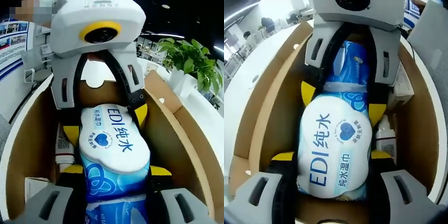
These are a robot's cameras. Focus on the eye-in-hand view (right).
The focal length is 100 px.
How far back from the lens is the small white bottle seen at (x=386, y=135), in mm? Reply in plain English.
Depth: 113 mm.
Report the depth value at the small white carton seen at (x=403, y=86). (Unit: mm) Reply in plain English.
Close to 97 mm.
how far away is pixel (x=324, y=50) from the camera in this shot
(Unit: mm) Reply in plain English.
The camera is 90 mm from pixel (x=324, y=50).
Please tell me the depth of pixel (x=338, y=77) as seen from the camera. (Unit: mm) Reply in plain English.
About 126 mm.
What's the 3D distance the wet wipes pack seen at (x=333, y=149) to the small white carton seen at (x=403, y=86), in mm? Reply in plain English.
Somewhere around 106 mm.
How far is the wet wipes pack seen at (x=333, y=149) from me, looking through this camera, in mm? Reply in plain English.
Close to 89 mm.
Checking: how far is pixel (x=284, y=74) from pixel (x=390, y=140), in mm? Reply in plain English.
Straight line: 153 mm.
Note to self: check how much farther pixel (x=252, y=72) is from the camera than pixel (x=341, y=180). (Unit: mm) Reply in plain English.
The gap is 243 mm.
